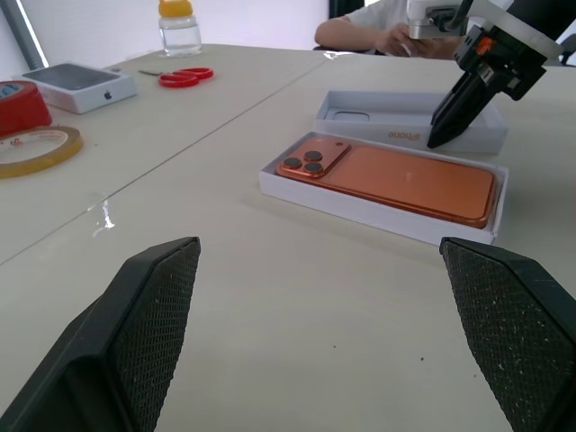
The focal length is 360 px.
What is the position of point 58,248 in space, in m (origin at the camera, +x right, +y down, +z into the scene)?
(-0.165, 0.022, 0.253)

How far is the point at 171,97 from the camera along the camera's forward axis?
0.517 m

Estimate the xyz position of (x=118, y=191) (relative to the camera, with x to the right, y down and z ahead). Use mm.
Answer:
(-151, -24, 315)

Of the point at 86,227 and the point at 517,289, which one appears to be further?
the point at 86,227

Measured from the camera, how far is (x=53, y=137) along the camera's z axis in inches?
16.20

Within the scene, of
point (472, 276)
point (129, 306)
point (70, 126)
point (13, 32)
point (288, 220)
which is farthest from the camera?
point (13, 32)

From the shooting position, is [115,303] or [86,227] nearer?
[115,303]

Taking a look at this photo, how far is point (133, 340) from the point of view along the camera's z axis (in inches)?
2.46

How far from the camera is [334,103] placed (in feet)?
1.380

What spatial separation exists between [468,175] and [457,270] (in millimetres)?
202

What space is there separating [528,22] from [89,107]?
50.8cm

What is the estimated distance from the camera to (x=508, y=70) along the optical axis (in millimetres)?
268

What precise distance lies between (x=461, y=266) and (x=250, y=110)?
0.405 meters

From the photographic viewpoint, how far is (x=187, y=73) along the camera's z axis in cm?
58.4

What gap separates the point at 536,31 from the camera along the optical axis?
0.250 metres

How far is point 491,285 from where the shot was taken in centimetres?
7.9

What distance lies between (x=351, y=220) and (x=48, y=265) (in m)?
0.214

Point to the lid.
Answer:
[409,121]
